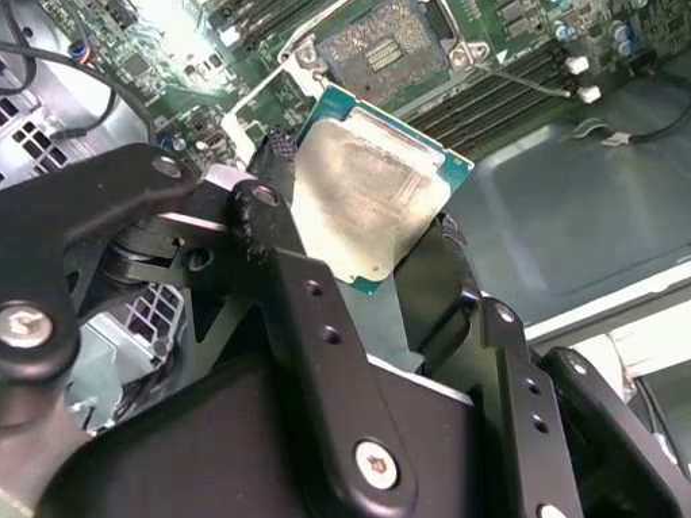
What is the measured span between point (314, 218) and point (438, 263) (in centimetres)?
3.5

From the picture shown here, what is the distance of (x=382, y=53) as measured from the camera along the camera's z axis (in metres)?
0.294

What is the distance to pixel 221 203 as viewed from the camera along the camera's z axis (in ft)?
0.370

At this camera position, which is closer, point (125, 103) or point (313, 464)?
point (313, 464)

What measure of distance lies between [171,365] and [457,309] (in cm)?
28.4

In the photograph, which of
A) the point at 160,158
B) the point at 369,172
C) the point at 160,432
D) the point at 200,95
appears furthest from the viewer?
the point at 200,95

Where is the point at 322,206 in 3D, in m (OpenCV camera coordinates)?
(-0.006, -0.014, 0.145)

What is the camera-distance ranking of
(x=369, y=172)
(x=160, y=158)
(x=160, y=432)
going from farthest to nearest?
(x=369, y=172)
(x=160, y=158)
(x=160, y=432)

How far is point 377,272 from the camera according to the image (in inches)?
6.28

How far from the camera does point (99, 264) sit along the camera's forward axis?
0.098m

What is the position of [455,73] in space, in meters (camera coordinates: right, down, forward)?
(0.062, -0.105, 0.303)

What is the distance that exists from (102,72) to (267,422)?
29.4 centimetres

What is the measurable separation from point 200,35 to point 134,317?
0.174 meters

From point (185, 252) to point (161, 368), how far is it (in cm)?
27.7

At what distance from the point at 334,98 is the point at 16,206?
0.080m

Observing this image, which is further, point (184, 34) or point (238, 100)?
point (238, 100)

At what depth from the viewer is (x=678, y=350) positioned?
1.600ft

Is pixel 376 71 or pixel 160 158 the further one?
pixel 376 71

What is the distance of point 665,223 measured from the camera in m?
0.236

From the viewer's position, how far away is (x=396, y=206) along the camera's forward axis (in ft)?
0.479

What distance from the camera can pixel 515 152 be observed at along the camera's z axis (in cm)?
33.1

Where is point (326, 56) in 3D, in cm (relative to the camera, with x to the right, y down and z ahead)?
(-1.1, -11.3, 29.3)

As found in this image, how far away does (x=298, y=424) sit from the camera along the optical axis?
6.7cm
